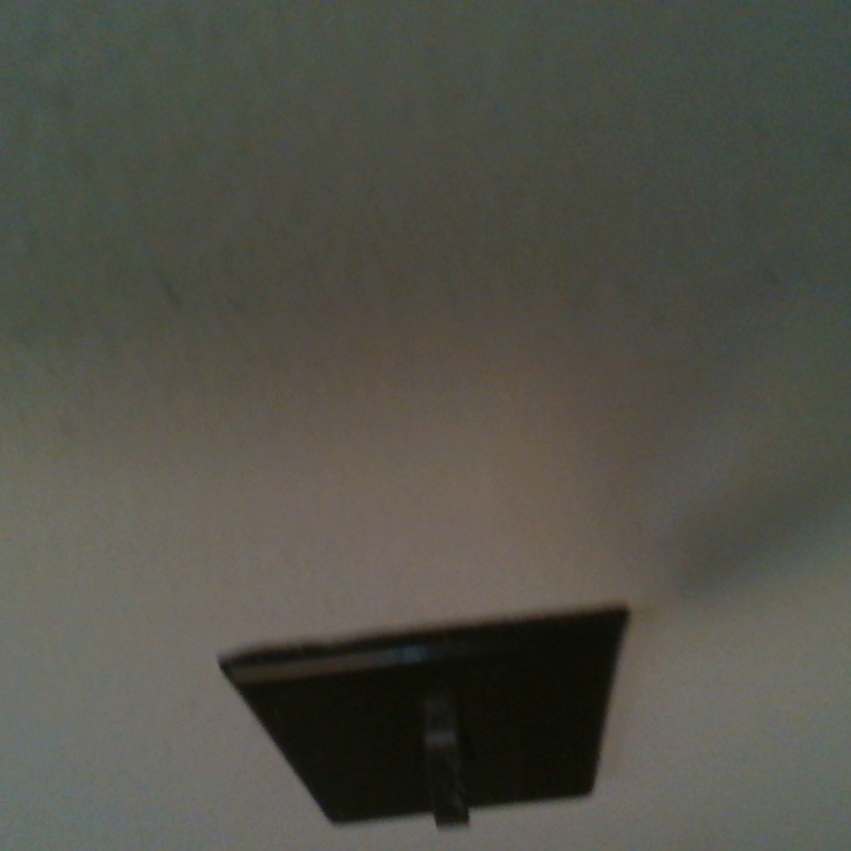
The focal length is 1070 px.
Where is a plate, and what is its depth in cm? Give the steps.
Location: (532, 701)
Opposite edges: (278, 747), (607, 706)
Span in pixels = sqrt((607 - 278)^2 + (747 - 706)^2) = 332 px
True span: about 6.5 cm
Distance = focal length * true span / span in pixels = 1070 * 6.5 / 332 = 20.9 cm
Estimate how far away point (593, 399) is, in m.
0.140
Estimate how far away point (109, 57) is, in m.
0.098
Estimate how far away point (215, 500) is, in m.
0.151
